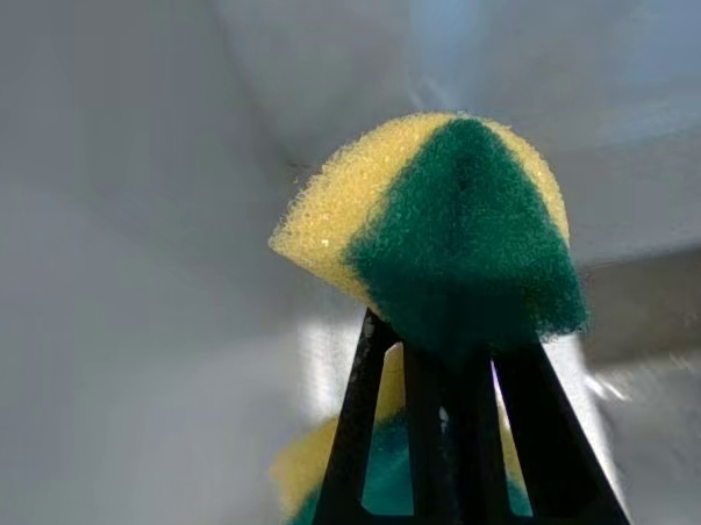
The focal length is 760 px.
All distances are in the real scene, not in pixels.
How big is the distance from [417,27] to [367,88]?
0.192 feet

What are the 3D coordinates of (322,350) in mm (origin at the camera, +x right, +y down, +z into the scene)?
(-19, 61, 523)

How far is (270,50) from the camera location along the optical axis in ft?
1.57

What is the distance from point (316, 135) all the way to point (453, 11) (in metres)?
0.14

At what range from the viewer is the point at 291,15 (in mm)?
460

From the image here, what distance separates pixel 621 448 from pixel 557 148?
0.29 meters

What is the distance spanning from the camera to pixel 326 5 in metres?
0.46

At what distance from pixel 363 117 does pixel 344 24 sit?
0.09m

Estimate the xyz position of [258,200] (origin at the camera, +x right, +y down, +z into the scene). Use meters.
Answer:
(-0.057, -0.038, 0.476)

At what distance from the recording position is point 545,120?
1.814ft

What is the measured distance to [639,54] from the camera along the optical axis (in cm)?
51.1

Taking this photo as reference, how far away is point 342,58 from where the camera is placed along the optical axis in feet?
1.62

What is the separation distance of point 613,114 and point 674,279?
14.6 centimetres

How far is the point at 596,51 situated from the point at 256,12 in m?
0.23

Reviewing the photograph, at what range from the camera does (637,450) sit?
0.67 metres

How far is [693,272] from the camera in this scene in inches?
23.21

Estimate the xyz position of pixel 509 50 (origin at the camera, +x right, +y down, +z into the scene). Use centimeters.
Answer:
(10.4, -13.8, 49.9)

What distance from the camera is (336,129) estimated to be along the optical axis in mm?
551
